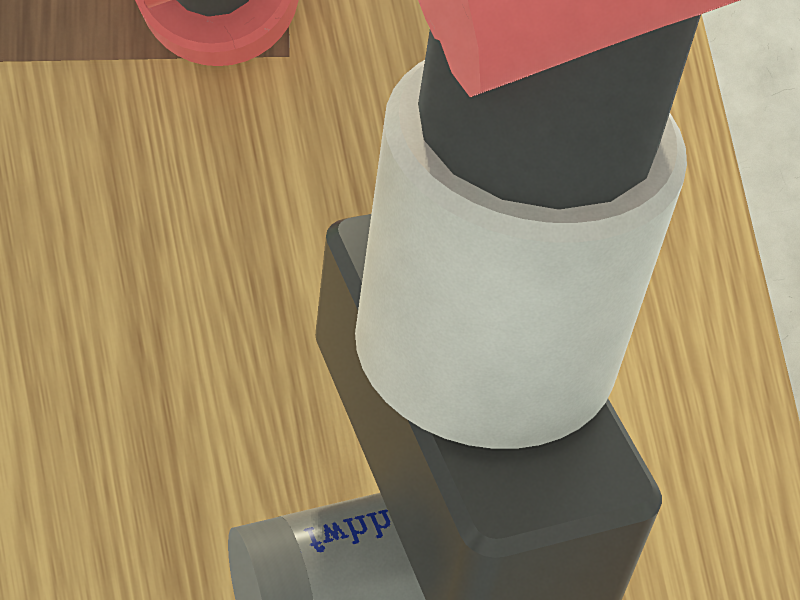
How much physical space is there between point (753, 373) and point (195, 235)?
1.102 ft

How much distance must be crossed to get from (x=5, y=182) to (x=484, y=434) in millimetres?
575

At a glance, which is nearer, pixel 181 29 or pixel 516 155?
pixel 516 155

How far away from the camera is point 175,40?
854 mm

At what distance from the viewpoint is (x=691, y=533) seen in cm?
85.0

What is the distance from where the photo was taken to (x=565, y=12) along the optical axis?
271 millimetres

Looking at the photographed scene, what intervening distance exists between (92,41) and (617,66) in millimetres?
641

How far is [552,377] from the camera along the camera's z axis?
1.173 ft

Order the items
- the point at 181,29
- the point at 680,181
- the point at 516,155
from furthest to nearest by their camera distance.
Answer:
1. the point at 181,29
2. the point at 680,181
3. the point at 516,155

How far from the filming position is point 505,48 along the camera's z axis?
274mm

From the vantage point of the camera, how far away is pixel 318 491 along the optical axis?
85.2cm

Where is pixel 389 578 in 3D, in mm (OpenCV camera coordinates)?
(-3, 83, 444)

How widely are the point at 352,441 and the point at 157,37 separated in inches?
10.41

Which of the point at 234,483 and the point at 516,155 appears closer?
the point at 516,155

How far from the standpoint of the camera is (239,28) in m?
0.853

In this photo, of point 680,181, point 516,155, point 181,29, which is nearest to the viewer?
point 516,155

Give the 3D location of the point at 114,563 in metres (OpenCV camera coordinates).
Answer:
(-0.163, 0.150, 0.846)

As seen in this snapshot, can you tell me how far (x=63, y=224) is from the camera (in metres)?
0.873

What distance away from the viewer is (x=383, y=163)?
344 millimetres

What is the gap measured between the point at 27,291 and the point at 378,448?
1.642 ft

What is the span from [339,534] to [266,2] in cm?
47.8

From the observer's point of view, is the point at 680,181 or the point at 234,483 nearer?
the point at 680,181

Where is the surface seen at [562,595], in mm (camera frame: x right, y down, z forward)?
(42, 77, 388)
